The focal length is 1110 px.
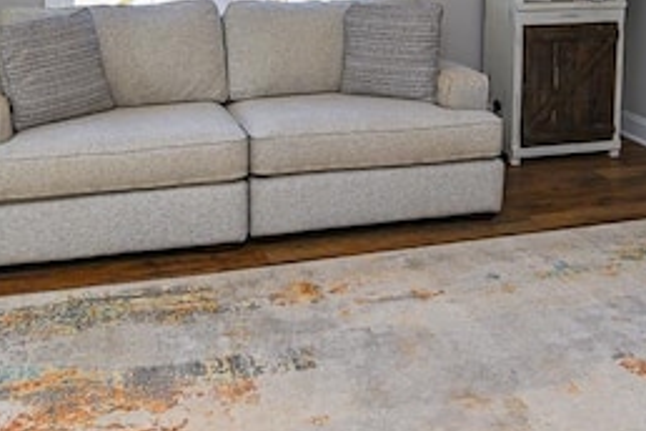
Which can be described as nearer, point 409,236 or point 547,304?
point 547,304

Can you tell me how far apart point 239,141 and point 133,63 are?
80 centimetres

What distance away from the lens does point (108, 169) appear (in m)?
4.09

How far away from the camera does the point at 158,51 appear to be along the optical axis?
4.81 m

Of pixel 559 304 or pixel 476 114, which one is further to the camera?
pixel 476 114

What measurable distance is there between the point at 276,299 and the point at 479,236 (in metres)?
1.01

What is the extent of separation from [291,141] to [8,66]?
3.60 feet

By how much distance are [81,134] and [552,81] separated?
2.38 meters

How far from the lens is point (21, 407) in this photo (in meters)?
3.06

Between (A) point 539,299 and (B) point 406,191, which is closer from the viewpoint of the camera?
(A) point 539,299

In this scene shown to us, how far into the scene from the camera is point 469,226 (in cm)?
453

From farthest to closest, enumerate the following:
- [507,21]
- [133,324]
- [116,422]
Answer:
[507,21] → [133,324] → [116,422]

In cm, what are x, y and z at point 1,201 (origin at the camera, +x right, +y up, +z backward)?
(-111, 6, -404)

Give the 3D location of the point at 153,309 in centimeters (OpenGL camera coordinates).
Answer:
(-53, -29, -370)

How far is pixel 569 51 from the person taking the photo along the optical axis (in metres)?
5.39

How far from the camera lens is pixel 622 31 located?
543 cm

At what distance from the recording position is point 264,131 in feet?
14.1

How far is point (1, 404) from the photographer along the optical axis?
308 cm

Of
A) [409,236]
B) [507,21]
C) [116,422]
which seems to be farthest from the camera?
[507,21]

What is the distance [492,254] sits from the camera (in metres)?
4.13

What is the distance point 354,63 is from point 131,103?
0.97 meters

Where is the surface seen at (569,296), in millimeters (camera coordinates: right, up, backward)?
(824, -272, -3677)

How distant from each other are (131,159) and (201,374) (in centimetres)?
116
